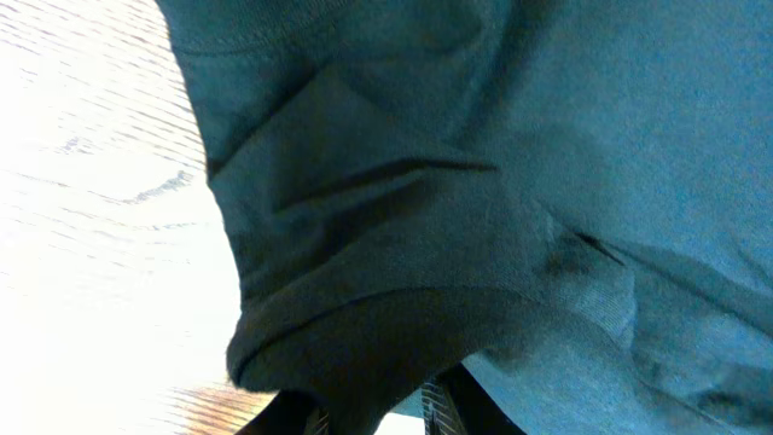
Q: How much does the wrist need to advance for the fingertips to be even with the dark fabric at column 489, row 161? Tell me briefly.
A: Estimated 5.7cm.
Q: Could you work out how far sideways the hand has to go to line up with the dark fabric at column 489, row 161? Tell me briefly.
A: About 3.5cm right, I think.
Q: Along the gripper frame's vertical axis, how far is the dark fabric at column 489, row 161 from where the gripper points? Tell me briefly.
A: Target offset 3.1cm up.
